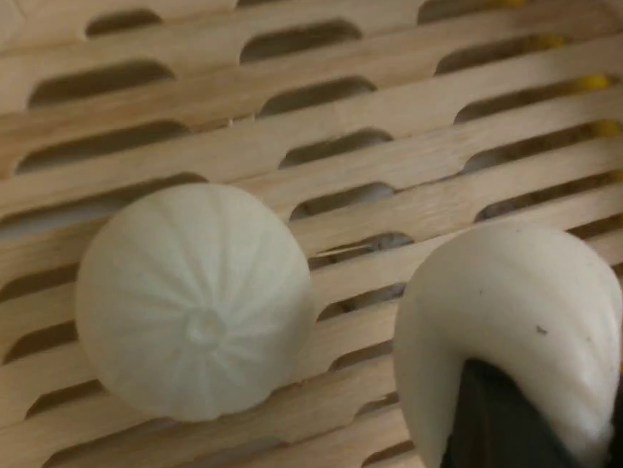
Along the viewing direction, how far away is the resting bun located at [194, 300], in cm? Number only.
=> 12.4
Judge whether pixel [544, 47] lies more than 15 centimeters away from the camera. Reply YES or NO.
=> YES
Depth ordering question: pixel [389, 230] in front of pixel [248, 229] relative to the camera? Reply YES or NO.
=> NO
